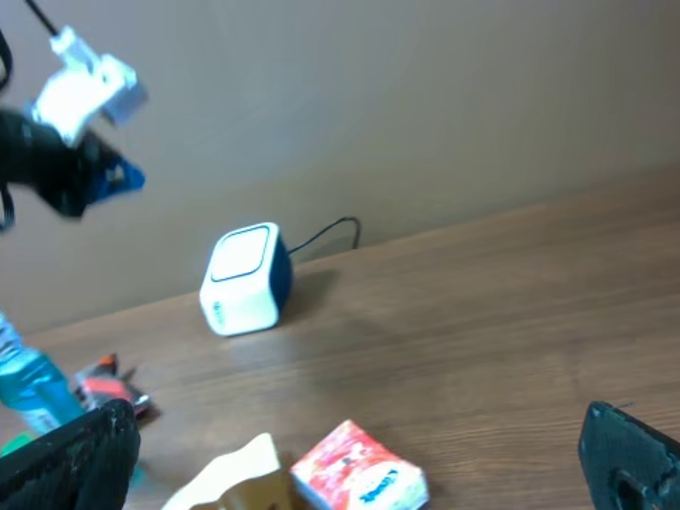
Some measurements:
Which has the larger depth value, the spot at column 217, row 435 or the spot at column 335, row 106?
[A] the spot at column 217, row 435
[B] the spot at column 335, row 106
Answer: B
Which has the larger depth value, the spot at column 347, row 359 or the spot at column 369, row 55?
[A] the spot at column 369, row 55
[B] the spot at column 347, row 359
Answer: A
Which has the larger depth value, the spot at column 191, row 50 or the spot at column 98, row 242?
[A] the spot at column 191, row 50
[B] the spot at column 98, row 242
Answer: B
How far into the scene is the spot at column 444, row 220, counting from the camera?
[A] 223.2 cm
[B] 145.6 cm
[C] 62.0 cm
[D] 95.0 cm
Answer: C
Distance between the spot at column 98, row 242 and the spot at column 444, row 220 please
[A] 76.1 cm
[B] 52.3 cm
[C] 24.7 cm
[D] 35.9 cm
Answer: B
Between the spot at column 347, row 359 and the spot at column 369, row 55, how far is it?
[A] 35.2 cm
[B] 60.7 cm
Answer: A
